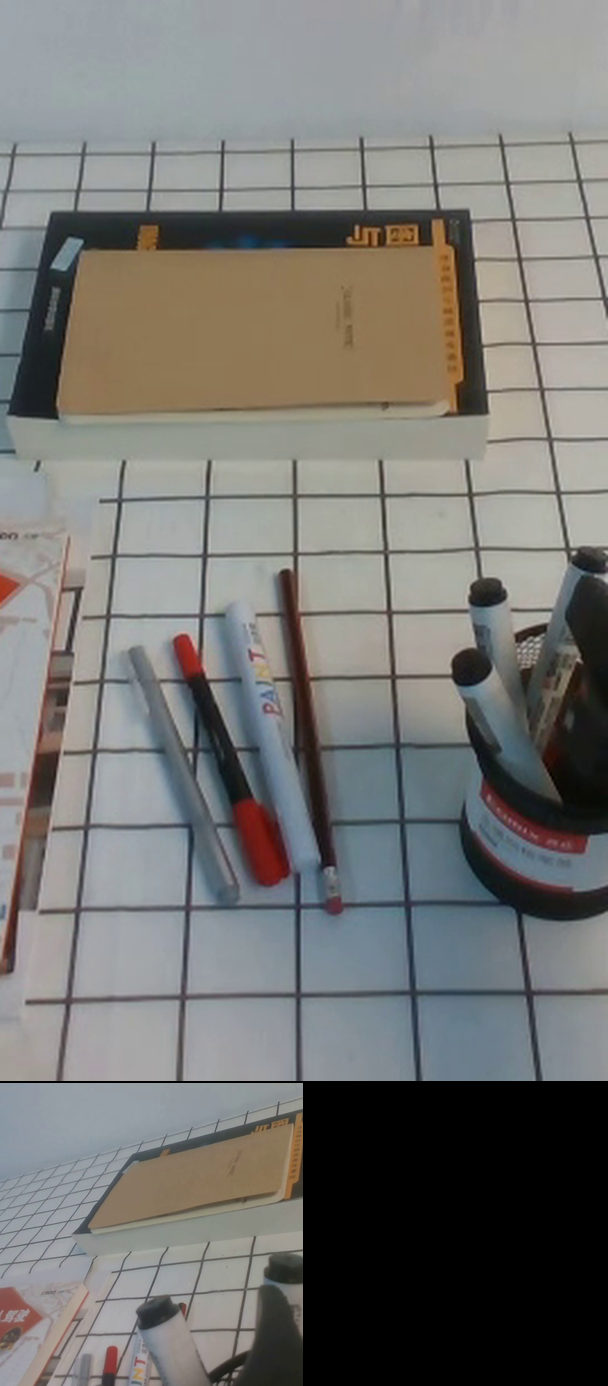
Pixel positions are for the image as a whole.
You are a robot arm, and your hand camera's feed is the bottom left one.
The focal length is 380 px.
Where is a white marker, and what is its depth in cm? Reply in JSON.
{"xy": [165, 1336], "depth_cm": 12.4}
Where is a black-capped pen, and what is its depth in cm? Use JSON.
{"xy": [288, 1275], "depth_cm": 12.3}
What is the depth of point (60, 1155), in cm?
75.1
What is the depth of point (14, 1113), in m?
0.70
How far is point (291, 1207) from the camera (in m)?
0.33
